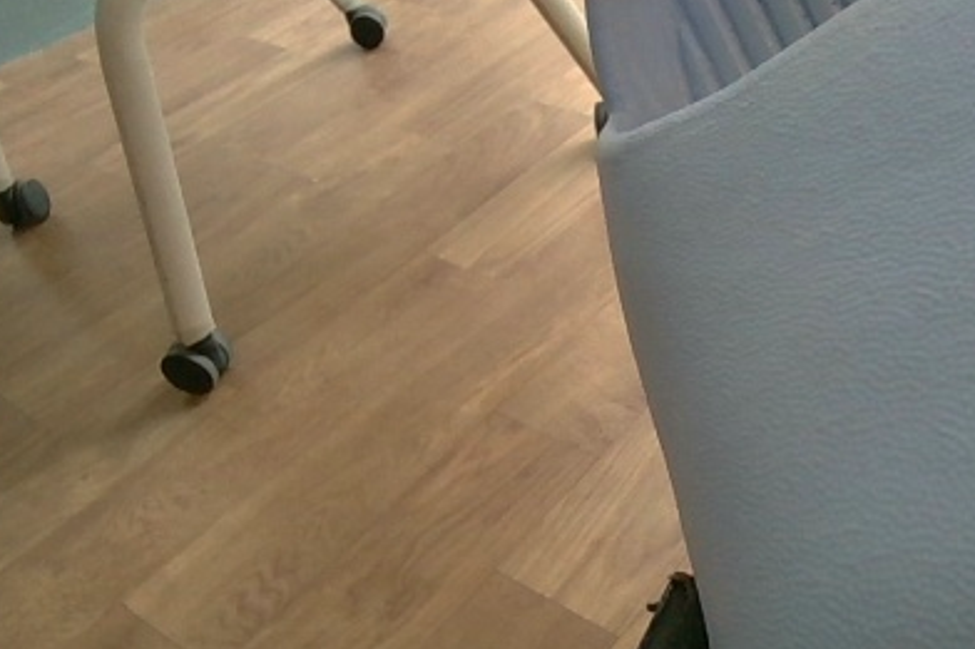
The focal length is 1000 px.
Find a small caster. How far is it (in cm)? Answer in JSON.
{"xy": [195, 369], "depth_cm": 85.3}
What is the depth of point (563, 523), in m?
0.733
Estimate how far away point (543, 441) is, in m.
0.797
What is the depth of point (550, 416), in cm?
81.9
